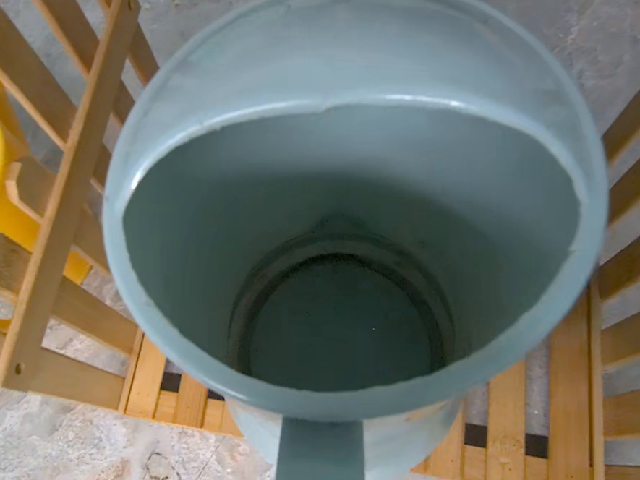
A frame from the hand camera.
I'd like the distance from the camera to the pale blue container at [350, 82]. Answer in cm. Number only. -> 11.3
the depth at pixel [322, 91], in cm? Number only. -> 11.3
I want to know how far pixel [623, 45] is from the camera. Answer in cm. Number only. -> 41.2
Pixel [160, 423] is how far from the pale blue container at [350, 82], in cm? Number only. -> 27.3
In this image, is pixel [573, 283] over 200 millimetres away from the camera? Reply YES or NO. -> NO
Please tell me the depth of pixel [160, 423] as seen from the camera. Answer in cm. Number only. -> 31.1
